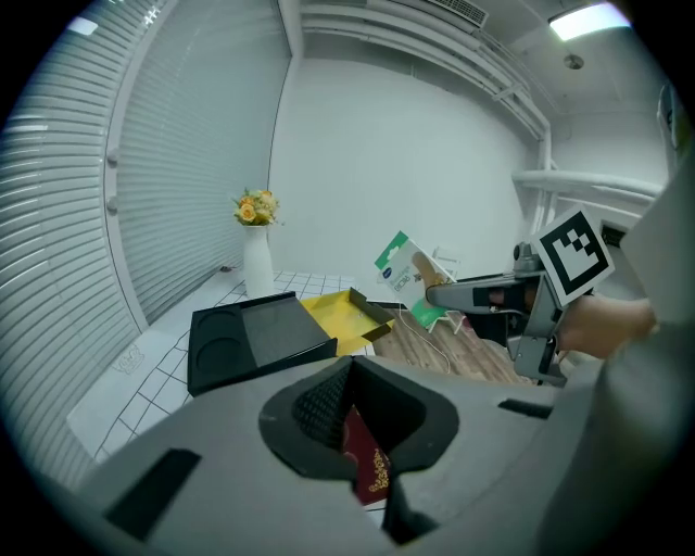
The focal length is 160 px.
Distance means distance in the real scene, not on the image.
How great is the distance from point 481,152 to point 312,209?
2.032 metres

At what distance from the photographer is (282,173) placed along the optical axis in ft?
3.731

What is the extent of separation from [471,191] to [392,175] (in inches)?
40.05

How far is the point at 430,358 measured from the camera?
1.303 metres

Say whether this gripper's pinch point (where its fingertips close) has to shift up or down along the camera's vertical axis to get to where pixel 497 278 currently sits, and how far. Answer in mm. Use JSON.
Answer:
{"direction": "up", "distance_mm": 52}

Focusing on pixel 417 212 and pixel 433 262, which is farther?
pixel 417 212

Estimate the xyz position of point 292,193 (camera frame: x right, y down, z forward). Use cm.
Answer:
(-45.8, -68.6, 122.4)

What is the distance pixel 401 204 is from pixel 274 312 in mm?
1490

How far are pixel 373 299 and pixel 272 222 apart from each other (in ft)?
5.146

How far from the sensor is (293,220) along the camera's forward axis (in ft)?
4.310

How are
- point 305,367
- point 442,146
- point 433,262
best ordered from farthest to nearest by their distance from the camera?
point 442,146 → point 433,262 → point 305,367

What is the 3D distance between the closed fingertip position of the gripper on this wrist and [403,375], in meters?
0.040

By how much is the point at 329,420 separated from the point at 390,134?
1.786 metres

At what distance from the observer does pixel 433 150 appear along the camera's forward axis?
49.91 inches

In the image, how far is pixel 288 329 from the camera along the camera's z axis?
0.318 m

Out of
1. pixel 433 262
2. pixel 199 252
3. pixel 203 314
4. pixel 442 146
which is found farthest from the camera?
pixel 442 146

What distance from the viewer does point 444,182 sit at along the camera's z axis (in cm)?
141.4

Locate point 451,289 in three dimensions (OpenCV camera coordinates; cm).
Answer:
(11.4, 1.4, 16.4)

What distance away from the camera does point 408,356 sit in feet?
4.300

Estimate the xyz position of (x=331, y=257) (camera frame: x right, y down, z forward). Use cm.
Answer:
(-15.7, -18.2, 152.9)

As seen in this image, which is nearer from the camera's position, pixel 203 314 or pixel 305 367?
pixel 305 367

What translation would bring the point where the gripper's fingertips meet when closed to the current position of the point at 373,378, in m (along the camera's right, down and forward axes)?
(0.006, 0.003, -0.027)

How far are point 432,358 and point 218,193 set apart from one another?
1.901 meters

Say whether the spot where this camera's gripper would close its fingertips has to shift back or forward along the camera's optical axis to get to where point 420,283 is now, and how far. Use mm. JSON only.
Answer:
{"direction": "forward", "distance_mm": 95}

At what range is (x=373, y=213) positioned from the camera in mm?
1437

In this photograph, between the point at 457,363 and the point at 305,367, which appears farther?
the point at 457,363

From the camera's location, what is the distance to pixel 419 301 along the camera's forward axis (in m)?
0.207
